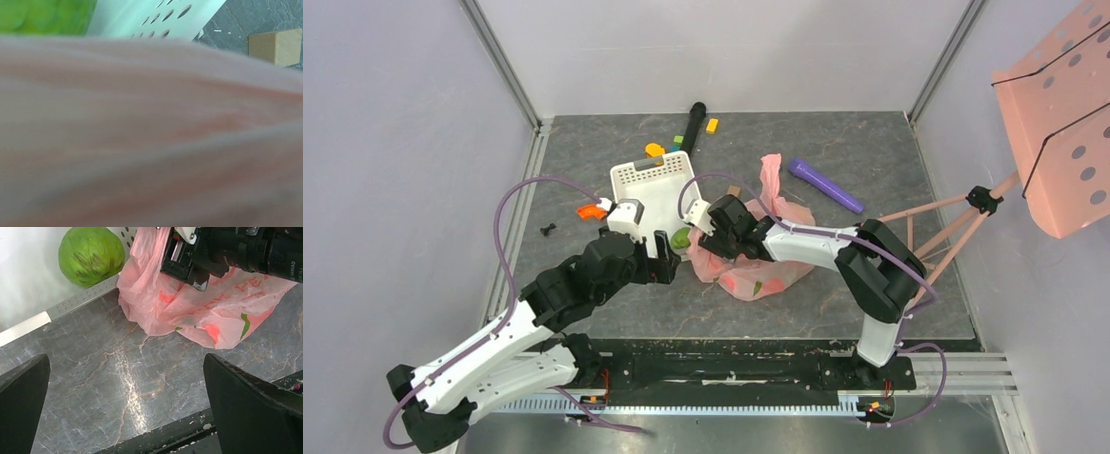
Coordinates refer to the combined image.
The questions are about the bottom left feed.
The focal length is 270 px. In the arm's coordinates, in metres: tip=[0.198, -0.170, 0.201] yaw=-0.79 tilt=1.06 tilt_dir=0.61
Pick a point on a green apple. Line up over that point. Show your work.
Green apple: at (90, 254)
Going straight down, the gripper lands at: (82, 365)
Error right in the picture ≈ -0.003 m
Error up in the picture ≈ 0.113 m
Picture right, in the arm's axes = (cos(yaw), sin(yaw)) = (cos(-0.79), sin(-0.79)) = (0.704, -0.710)
Picture up, in the arm's axes = (-sin(yaw), cos(yaw)) = (0.710, 0.704)
Move = error right × picture right + error up × picture up = -0.003 × (0.704, -0.710) + 0.113 × (0.710, 0.704) = (0.078, 0.082) m
New position = tip + move = (0.198, -0.170) + (0.078, 0.082) = (0.276, -0.088) m
Distance to move = √(0.078² + 0.082²) = 0.113 m
Lined up already (within 0.02 m)? 0.113 ≥ 0.02, so no
